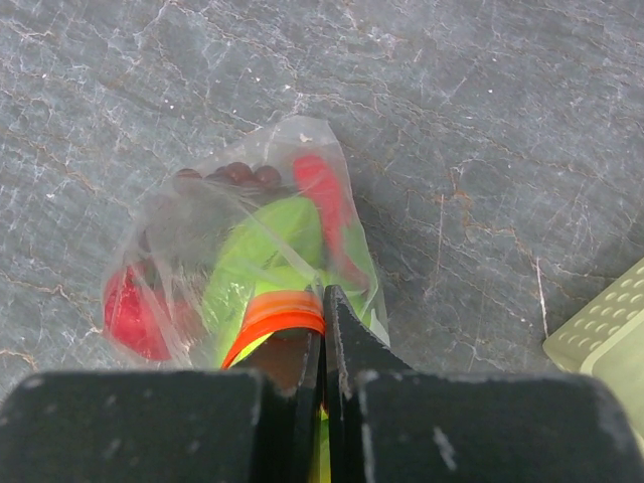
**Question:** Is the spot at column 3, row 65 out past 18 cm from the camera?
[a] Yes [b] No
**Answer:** a

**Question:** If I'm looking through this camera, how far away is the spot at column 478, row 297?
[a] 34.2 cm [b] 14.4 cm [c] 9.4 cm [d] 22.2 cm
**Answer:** a

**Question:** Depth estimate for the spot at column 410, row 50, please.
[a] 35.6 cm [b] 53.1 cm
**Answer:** a

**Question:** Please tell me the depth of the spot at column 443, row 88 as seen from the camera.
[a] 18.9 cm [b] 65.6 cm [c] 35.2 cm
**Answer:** c

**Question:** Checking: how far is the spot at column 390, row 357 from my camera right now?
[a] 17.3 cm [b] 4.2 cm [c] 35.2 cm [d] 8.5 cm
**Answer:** d

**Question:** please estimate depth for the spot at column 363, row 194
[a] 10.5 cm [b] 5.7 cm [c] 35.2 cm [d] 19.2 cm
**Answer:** c

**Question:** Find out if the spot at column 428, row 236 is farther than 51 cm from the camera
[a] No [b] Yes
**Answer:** a

